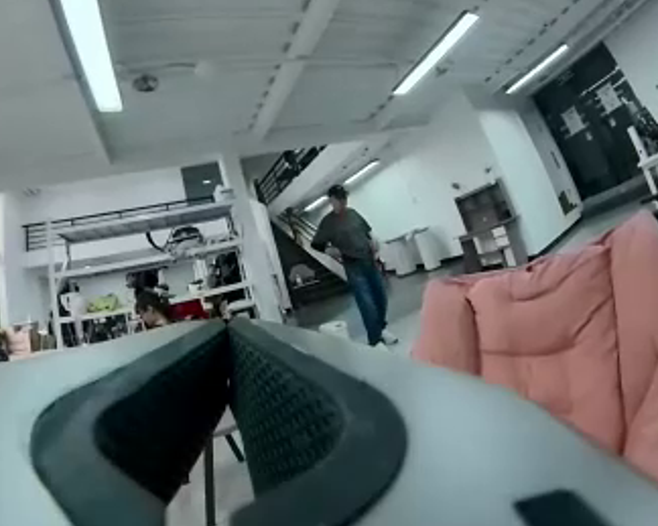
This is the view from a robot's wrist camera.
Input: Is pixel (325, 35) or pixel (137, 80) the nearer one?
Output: pixel (137, 80)
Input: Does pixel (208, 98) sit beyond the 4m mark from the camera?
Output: Nope.
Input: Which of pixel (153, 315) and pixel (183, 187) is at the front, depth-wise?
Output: pixel (153, 315)
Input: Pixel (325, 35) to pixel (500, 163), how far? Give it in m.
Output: 3.41
